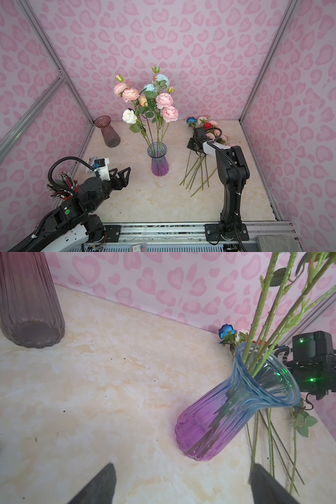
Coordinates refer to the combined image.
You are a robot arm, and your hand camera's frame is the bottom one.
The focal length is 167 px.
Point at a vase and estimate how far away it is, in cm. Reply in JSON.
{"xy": [220, 420], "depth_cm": 26.6}
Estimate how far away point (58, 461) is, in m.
0.252
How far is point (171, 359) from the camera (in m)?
0.495
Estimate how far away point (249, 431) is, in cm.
45.4
